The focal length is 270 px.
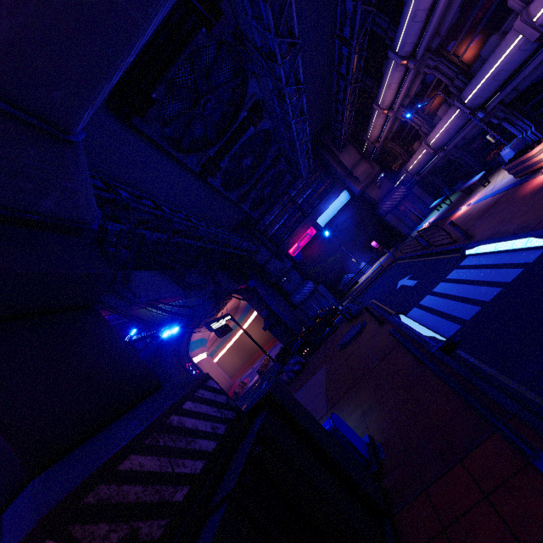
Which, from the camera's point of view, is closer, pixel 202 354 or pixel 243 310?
pixel 202 354

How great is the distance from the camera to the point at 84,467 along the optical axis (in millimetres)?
2549

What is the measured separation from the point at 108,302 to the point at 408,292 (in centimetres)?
1320

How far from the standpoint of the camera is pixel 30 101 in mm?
3320

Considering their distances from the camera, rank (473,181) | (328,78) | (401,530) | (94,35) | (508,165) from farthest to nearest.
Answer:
(328,78) > (473,181) > (508,165) > (401,530) > (94,35)

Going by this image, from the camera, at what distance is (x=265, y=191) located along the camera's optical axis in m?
23.0

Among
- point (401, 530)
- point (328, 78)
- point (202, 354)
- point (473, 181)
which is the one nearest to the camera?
point (401, 530)

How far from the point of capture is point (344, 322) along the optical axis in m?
18.4

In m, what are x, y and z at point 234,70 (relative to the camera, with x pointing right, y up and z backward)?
(-1.59, 8.63, -11.68)

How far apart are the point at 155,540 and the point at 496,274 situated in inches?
375

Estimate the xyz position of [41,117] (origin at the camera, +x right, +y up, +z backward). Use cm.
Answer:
(-299, 200, -353)

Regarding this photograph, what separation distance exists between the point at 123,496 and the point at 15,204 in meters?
4.26

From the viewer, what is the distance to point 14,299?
358 cm

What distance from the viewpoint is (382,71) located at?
60.5 feet

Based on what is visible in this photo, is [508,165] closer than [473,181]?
Yes

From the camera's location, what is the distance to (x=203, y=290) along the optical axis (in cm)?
1856

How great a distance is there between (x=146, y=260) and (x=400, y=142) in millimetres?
23135

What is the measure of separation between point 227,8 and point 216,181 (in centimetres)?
803

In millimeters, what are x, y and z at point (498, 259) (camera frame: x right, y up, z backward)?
(7053, 382, -8438)

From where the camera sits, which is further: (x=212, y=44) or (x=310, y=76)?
(x=310, y=76)

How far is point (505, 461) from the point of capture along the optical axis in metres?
3.57

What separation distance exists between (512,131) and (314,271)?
64.9ft

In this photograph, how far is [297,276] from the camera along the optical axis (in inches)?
1120
